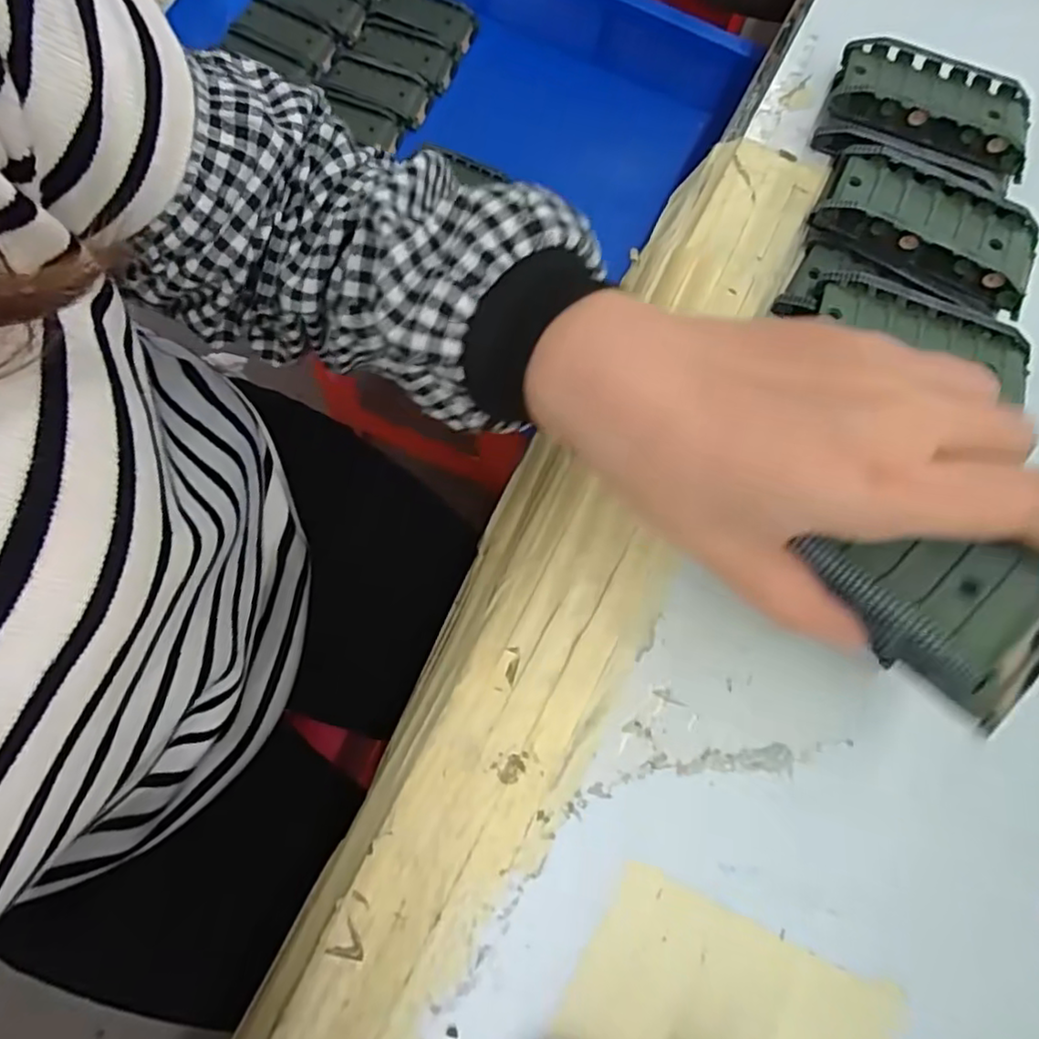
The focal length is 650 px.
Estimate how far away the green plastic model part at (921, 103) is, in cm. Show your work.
Endpoints: (829, 91), (1029, 130)
Actual size ≈ 10.0 cm
Size in pixels = √((1029 − 829)² + (130 − 91)²) = 204 px
Distance from the camera = focal length × actual size / size in pixels = 650 × 10.0 / 204 = 31.9 cm
